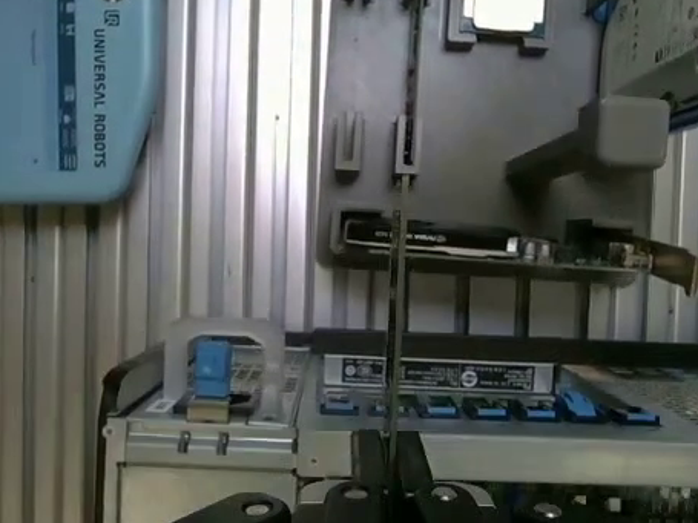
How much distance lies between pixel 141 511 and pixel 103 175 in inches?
7.90

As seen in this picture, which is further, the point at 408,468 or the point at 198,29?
the point at 198,29

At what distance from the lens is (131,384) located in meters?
0.231

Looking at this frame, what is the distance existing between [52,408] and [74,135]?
175mm

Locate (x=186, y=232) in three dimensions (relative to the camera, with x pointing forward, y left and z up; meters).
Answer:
(0.387, 0.104, 0.019)

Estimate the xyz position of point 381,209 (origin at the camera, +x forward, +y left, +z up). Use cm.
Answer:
(37.9, -2.0, 3.3)

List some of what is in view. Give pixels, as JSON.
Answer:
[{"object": "ram", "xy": [398, 335]}]

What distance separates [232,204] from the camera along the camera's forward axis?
38.8 centimetres

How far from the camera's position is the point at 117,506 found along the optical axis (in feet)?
0.721

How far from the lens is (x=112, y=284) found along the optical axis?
385mm

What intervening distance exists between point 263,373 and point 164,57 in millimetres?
237

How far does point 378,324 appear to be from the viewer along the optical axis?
1.282 feet

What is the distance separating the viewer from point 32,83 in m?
0.350

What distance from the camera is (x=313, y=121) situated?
1.275 feet

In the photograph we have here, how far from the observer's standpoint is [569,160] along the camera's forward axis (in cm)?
28.7

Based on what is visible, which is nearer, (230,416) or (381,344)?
(230,416)

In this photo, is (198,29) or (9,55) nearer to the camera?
(9,55)

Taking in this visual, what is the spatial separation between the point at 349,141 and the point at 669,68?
0.176 metres
